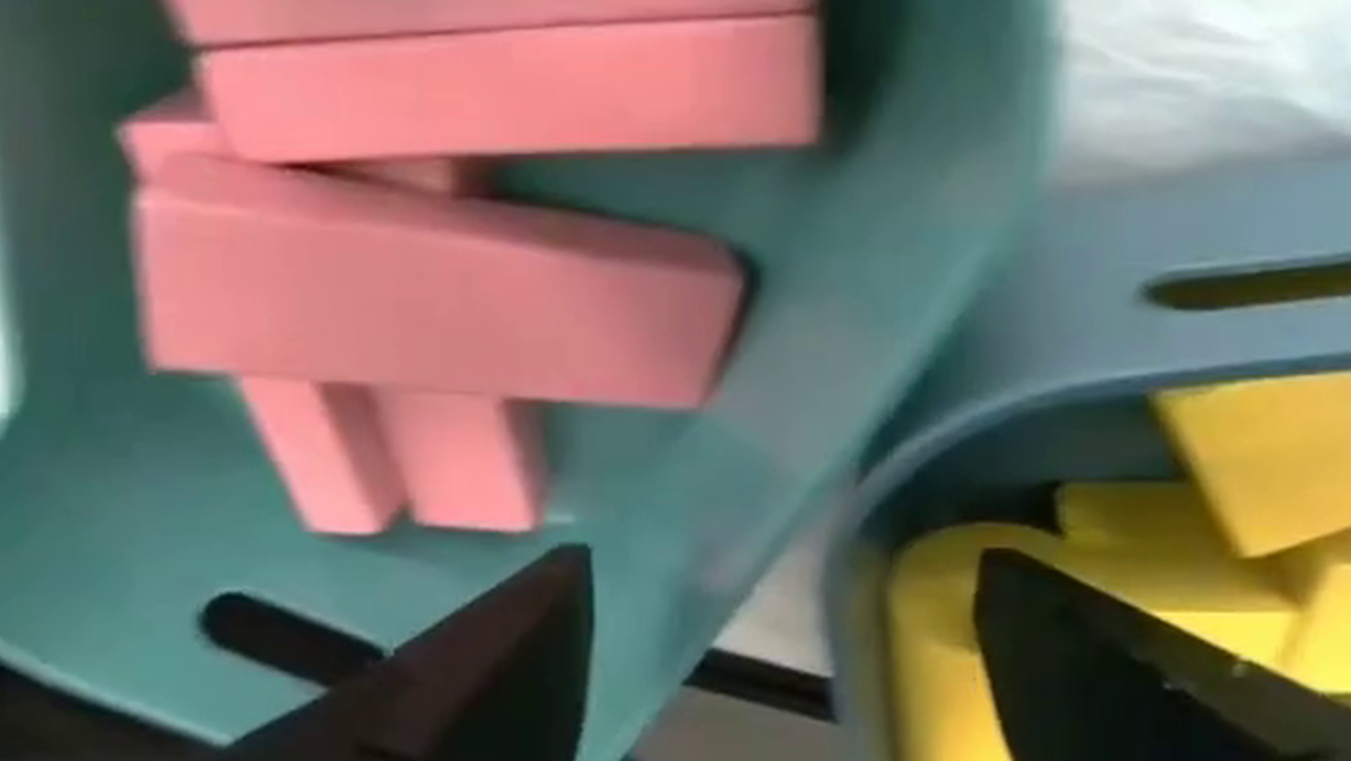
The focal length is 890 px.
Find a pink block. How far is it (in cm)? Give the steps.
Pixel: (683, 82)
Edge pixels: (210, 103), (819, 79)
Apparent size = √((819 - 210)² + (103 - 79)²) = 609 px
Actual size ≈ 7.1 cm
Distance from the camera = focal length · actual size / apparent size = 890 · 7.1 / 609 = 10.4 cm
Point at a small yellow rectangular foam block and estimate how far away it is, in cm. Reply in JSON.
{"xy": [1319, 452], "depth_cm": 10.8}
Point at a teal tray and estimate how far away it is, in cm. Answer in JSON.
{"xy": [103, 514], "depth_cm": 13.1}
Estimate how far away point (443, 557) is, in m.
0.156
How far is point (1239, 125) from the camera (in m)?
0.119
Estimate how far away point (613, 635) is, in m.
0.139
